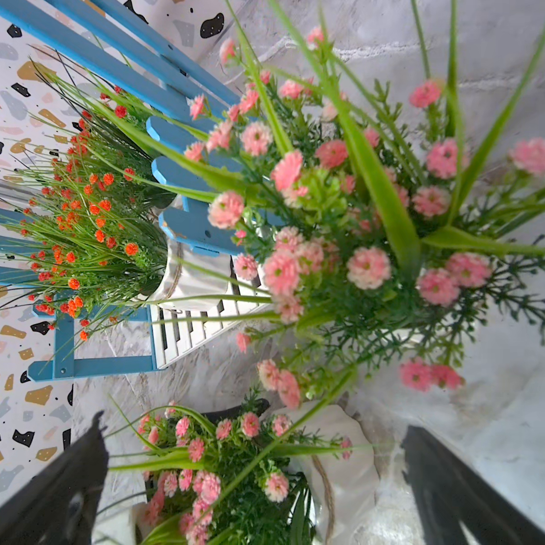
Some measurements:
Up/down (gripper camera) from the tool axis to the pink plant at (370, 262) ... Up.
sideways move to the pink plant at (370, 262) ... Right: 3.0 centimeters.
TCP approach distance the pink plant at (370, 262) ... 1.3 centimeters.
